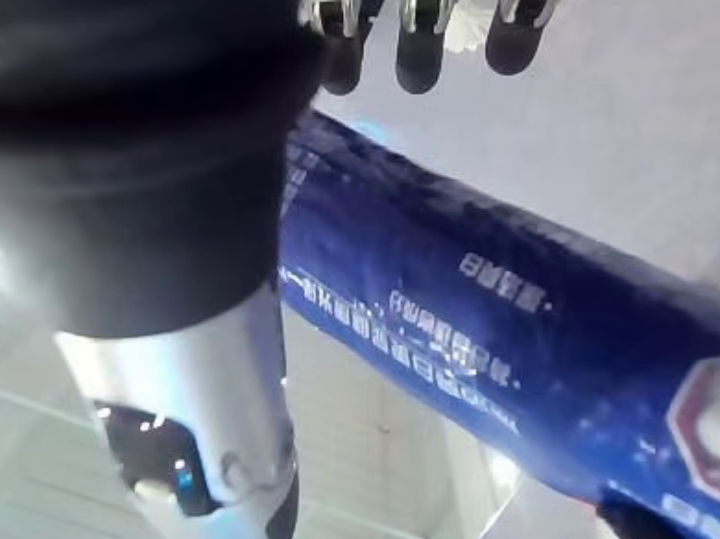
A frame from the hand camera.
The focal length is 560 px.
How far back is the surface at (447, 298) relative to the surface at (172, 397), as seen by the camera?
Roughly 4.4 cm.

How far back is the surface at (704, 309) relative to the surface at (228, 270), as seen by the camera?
Roughly 3.8 cm.

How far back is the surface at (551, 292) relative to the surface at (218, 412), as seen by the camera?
Roughly 3.6 cm.

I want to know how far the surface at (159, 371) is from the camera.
Roughly 6.5 cm.

